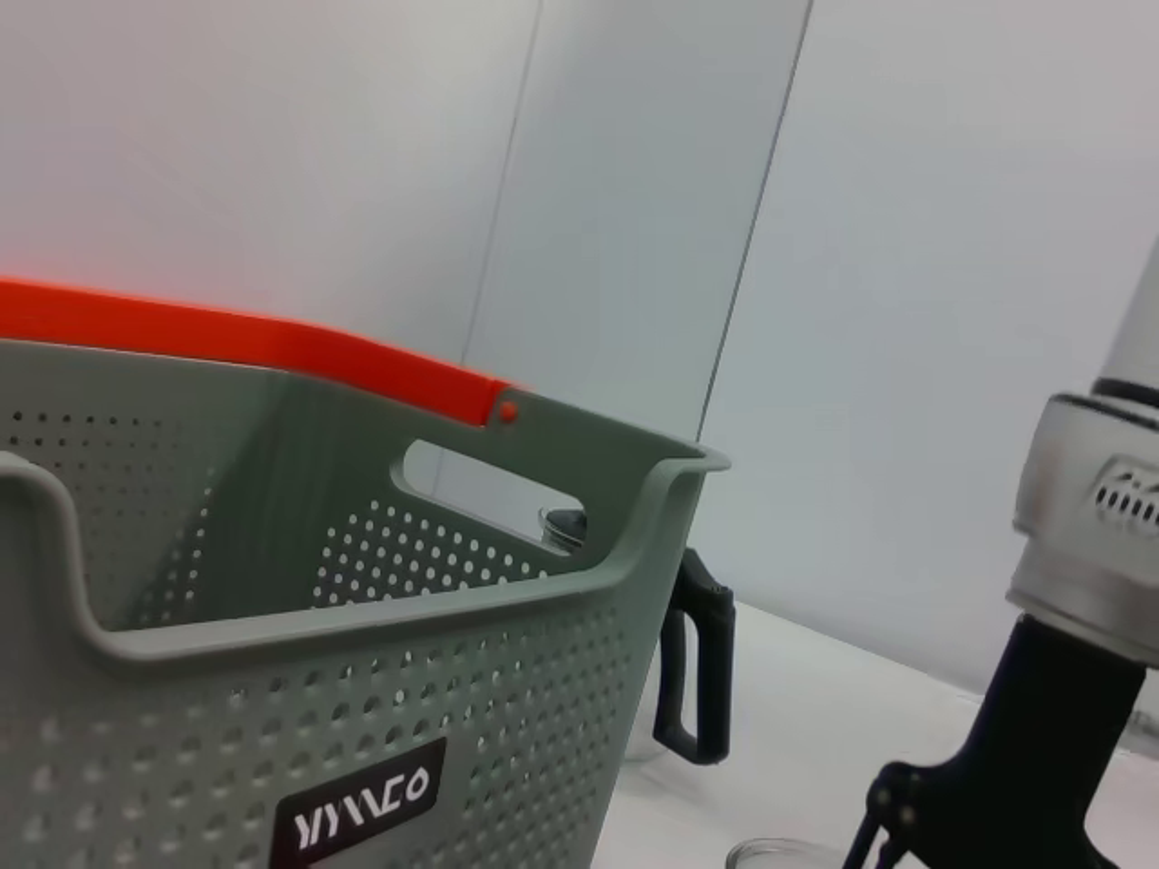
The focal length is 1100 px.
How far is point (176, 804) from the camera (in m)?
0.235
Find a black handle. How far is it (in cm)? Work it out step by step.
Position in the image: (701, 598)
Edge pixels: (690, 760), (701, 562)
Span in pixels = √((701 - 690)² + (760 - 562)²) = 198 px
Actual span ≈ 10.2 cm
Depth = focal length × actual span / span in pixels = 1100 × 10.2 / 198 = 56.7 cm
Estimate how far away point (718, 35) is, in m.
0.826
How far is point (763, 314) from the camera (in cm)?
98.7
